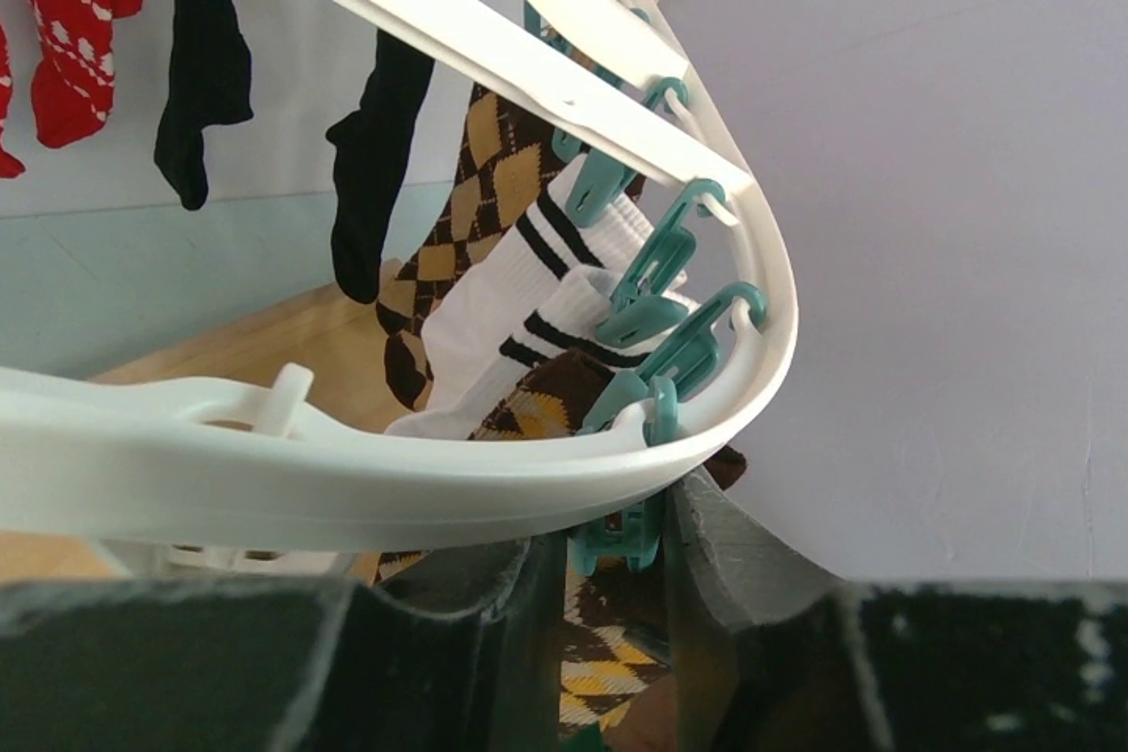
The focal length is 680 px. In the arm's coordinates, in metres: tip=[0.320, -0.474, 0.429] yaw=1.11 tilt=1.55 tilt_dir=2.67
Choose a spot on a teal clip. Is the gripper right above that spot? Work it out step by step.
Teal clip: at (618, 541)
Spot straight below the gripper: (618, 458)
Error right in the image ≈ -0.001 m
Error up in the image ≈ -0.021 m
Image right, in the arm's axes = (cos(yaw), sin(yaw)) = (cos(1.11), sin(1.11)) = (0.445, 0.896)
Image up, in the arm's axes = (-sin(yaw), cos(yaw)) = (-0.896, 0.445)
Move = error right · image right + error up · image up = -0.001 · (0.445, 0.896) + (-0.021) · (-0.896, 0.445) = (0.018, -0.010) m
New position = tip + move = (0.320, -0.474) + (0.018, -0.010) = (0.338, -0.484) m
Length of the move = √(0.018² + (-0.010)²) = 0.021 m
Lined up (within 0.02 m)? 0.021 ≥ 0.02, so no
